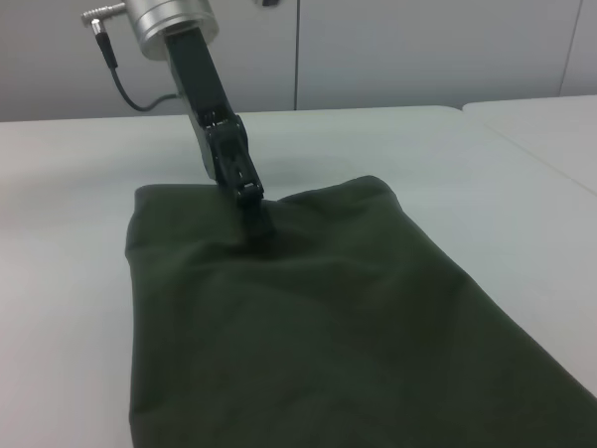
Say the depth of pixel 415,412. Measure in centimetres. 30.6
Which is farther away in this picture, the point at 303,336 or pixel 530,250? pixel 530,250
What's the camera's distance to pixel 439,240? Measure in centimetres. 48.2
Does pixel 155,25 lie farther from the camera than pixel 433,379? yes
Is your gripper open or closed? The black gripper looks closed where it meets the cloth, though its fingertips are hard to make out.
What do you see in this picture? A robot arm with a silver and black end reaches down to a dark green cloth lying on a white table, with grey panels behind it.
